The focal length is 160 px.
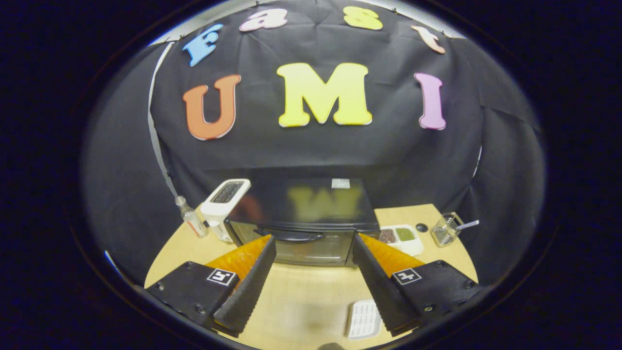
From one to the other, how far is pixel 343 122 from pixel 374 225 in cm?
44.1

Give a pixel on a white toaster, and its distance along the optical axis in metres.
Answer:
(221,204), 0.409 metres

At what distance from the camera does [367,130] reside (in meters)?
0.556

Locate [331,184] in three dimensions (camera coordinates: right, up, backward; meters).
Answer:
(0.058, -0.031, -0.431)

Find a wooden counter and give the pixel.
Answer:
(301, 297)

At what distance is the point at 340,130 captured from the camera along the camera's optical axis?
1.852 ft

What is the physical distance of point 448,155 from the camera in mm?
546

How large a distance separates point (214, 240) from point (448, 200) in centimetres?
121.5

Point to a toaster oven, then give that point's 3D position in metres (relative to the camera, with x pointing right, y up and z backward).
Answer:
[304, 214], at (-0.015, -0.093, -0.318)

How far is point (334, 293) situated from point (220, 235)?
39.8 centimetres

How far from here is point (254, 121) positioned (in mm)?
555

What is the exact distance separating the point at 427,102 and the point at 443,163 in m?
0.352

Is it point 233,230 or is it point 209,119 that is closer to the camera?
point 233,230

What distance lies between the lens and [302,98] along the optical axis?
0.522 metres

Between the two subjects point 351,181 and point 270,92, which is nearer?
point 351,181

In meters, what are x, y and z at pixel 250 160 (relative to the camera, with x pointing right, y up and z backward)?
(-0.251, 0.070, -0.616)

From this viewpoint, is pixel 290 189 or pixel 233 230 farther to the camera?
pixel 290 189

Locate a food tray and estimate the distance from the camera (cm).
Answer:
[401,238], 41.0 cm

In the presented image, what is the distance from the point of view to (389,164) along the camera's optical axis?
0.604 m

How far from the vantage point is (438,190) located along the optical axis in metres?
0.637

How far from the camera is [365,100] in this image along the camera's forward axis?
0.510 metres
